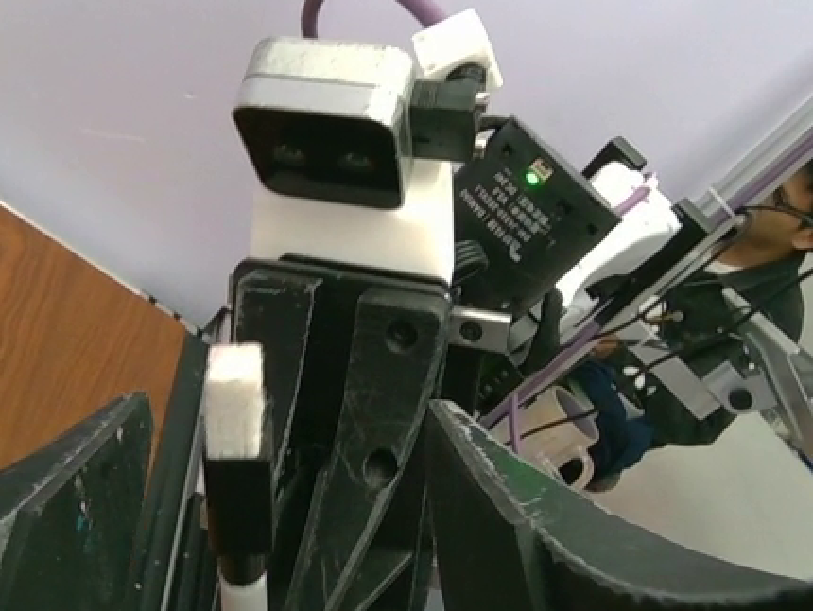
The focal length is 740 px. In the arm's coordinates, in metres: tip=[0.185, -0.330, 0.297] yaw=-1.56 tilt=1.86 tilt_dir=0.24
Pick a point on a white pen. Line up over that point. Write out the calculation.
White pen: at (235, 456)
Going straight down, the gripper lands: below the image
Offset right in the image ~ -0.010 m
Offset up in the image ~ -0.022 m, ignoring height (the point only appears above the landing spot because of the viewpoint)
Image right, in the arm's axes = (cos(yaw), sin(yaw)) = (cos(-1.56), sin(-1.56)) = (0.011, -1.000)
Image up, in the arm's axes = (-sin(yaw), cos(yaw)) = (1.000, 0.011)
Move = offset right * image right + offset up * image up = -0.010 * (0.011, -1.000) + (-0.022) * (1.000, 0.011) = (-0.022, 0.010) m
Goal = tip + move = (0.185, -0.330) + (-0.022, 0.010) = (0.163, -0.320) m
Distance to move = sqrt((-0.022)**2 + 0.010**2) = 0.024 m
Lined up before the move (within 0.02 m)? 0.024 >= 0.02, so no
